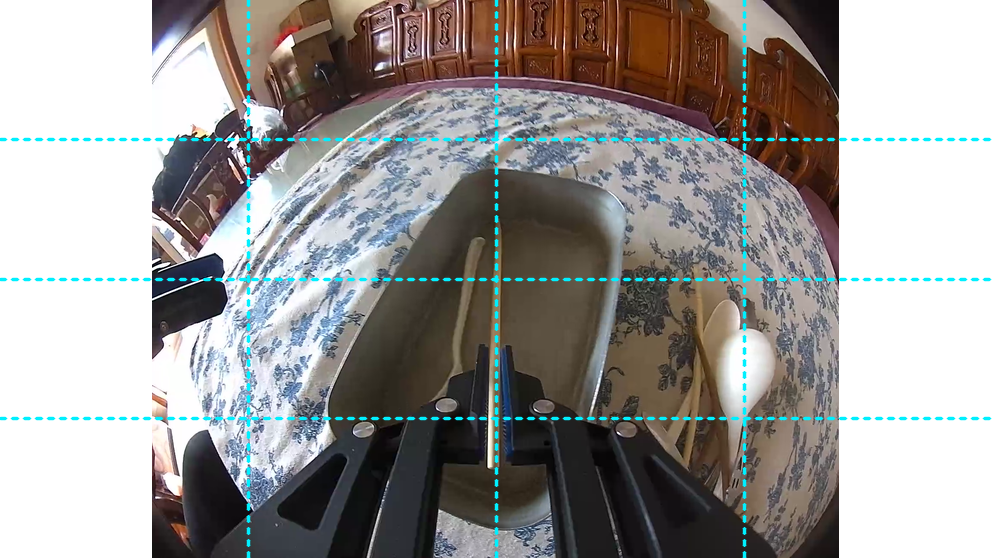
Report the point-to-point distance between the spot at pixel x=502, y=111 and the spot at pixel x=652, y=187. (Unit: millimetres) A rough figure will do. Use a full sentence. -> The real-world distance between the spot at pixel x=502, y=111 and the spot at pixel x=652, y=187 is approximately 291 millimeters.
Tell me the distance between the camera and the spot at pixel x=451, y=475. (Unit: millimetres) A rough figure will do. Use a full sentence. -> Relative to the camera, the spot at pixel x=451, y=475 sits at a depth of 130 millimeters.
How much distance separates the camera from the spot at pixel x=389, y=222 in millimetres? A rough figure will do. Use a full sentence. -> The distance between the camera and the spot at pixel x=389, y=222 comes out to 256 millimeters.
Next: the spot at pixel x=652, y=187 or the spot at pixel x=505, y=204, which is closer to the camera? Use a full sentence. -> Of the spot at pixel x=652, y=187 and the spot at pixel x=505, y=204, the lower depth value goes to the spot at pixel x=505, y=204.
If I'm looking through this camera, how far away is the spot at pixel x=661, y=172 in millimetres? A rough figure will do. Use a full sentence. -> The spot at pixel x=661, y=172 is at a depth of 260 millimeters.
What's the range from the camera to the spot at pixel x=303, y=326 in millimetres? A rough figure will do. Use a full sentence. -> In camera coordinates, the spot at pixel x=303, y=326 has a depth of 200 millimeters.
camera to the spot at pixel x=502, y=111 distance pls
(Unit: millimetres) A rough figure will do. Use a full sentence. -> In camera coordinates, the spot at pixel x=502, y=111 has a depth of 385 millimeters.
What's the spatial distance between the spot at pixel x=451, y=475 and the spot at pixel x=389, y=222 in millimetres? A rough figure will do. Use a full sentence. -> The distance separating the spot at pixel x=451, y=475 and the spot at pixel x=389, y=222 is roughly 237 millimeters.
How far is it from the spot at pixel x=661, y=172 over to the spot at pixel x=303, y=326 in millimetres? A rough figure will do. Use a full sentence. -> Measured in 3D, the distance from the spot at pixel x=661, y=172 to the spot at pixel x=303, y=326 is 434 millimeters.
